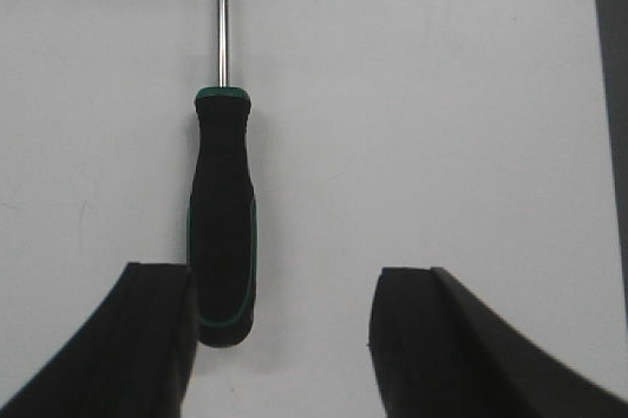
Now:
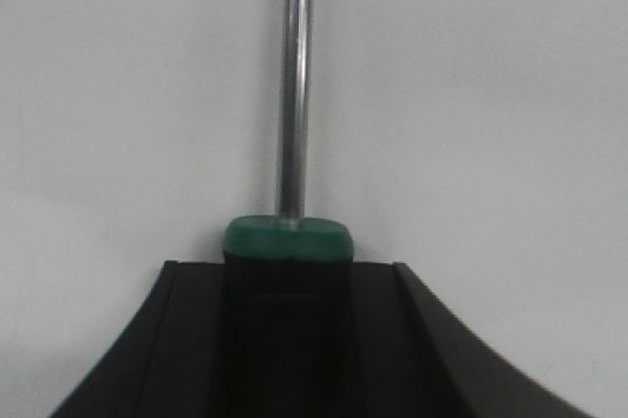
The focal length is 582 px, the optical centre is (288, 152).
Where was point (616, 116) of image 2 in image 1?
[339, 50]
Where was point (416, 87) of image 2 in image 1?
[251, 54]
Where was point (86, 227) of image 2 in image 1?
[116, 141]
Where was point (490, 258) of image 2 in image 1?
[301, 121]
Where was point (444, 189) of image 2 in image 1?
[274, 95]
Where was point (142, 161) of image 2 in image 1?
[137, 107]
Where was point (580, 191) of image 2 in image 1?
[332, 85]
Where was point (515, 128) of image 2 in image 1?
[297, 63]
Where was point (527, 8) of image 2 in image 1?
[290, 14]
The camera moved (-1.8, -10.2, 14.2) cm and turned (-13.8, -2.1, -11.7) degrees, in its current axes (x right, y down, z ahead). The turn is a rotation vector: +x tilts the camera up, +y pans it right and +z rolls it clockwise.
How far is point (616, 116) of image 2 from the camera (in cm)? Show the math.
Same point in image 1: (339, 50)
Lens distortion: small
With the camera's turn undone = (339, 50) rotated by (13.8, 2.1, 11.7) degrees = (401, -88)
Shift in x = 401 − 616 = -215 px
Pixels from centre = 401 − 288 = 113 px
Depth = (focal length × move right − pixels from centre × move ahead) / shift = (582 × (-1.8) − 113 × 14.2) / (-215) = (-1047.6 − 1604.6) / (-215) = -2652.2 / (-215) = 12.3 cm
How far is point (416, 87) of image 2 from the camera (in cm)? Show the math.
Same point in image 1: (251, 54)
Lens distortion: small
With the camera's turn undone = (251, 54) rotated by (13.8, 2.1, 11.7) degrees = (308, -102)
Shift in y = -102 − 87 = -189 px
Pixels from centre = -102 − 152 = -254 px
Depth = (focal length × move down − pixels from centre × move ahead) / shift = (582 × (-10.2) − (-254) × 14.2) / (-189) = (-5936.4 − (-3606.8)) / (-189) = -2329.6 / (-189) = 12.3 cm
